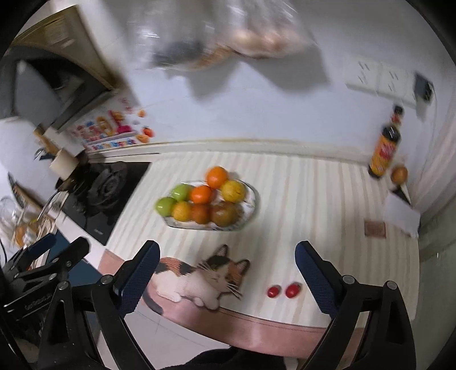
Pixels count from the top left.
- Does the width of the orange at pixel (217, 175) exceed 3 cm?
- yes
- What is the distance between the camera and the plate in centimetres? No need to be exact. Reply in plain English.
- About 45 cm from the camera.
